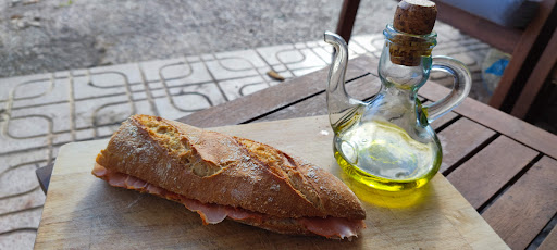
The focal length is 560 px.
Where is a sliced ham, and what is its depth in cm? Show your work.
Position in the image: (225, 210)
Opposite edges: (93, 173), (356, 234)
Span in the image = √((356 - 93)² + (234 - 173)²) = 270 px
Actual span ≈ 20.1 cm
Depth = focal length · actual span / span in the image = 560 · 20.1 / 270 = 41.7 cm
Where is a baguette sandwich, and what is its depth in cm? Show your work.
Position in the image: (230, 178)
Opposite edges: (108, 146), (364, 217)
Span in the image = √((364 - 108)² + (217 - 146)²) = 266 px
Actual span ≈ 20.1 cm
Depth = focal length · actual span / span in the image = 560 · 20.1 / 266 = 42.3 cm
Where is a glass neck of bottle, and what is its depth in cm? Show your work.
Position in the image: (406, 60)
Opposite edges: (399, 90), (410, 35)
Span in the image = √((410 - 399)² + (90 - 35)²) = 56 px
Actual span ≈ 4.2 cm
Depth = focal length · actual span / span in the image = 560 · 4.2 / 56 = 42.0 cm
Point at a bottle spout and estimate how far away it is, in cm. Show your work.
Position in the image: (337, 80)
Opposite edges: (336, 34), (338, 124)
Span in the image = √((338 - 336)² + (124 - 34)²) = 90 px
Actual span ≈ 7.5 cm
Depth = focal length · actual span / span in the image = 560 · 7.5 / 90 = 46.7 cm
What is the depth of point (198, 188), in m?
0.416
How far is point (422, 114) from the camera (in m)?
0.460
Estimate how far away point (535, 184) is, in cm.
50.6
